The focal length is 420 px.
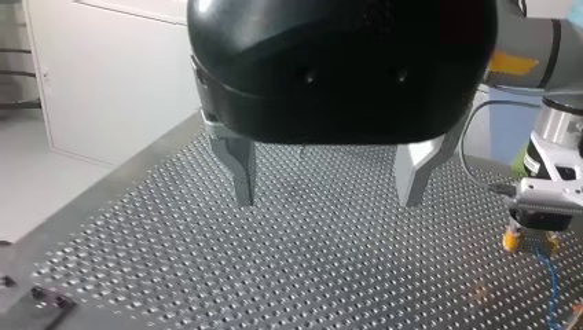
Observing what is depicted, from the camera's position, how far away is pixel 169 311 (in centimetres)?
46.3

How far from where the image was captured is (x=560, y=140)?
479 millimetres

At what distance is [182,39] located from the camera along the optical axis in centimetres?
153.0

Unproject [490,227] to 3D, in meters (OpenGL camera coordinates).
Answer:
(0.327, -0.084, -0.708)

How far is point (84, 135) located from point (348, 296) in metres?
1.733

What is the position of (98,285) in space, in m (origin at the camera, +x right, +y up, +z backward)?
(-0.226, -0.123, -0.480)

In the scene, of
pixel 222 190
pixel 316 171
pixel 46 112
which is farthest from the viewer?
pixel 46 112

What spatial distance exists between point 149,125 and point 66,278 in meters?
1.378

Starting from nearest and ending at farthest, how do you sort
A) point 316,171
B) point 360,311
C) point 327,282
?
point 360,311, point 327,282, point 316,171

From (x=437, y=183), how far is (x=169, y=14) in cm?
116.8

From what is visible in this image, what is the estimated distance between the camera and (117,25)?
1571 millimetres

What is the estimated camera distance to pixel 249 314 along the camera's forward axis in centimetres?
47.9

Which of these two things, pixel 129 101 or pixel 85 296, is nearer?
pixel 85 296

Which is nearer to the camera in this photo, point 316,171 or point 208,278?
point 208,278

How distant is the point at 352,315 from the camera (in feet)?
1.634

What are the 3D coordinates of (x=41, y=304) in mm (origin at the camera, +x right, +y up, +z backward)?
(-268, -133, -441)

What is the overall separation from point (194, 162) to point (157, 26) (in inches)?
39.66

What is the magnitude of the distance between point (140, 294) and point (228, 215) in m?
0.184

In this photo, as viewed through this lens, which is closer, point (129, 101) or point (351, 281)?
point (351, 281)

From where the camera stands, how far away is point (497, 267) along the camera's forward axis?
618 mm

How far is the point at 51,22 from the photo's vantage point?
5.365 feet

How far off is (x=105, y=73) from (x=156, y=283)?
1450mm

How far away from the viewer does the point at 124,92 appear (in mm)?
1716
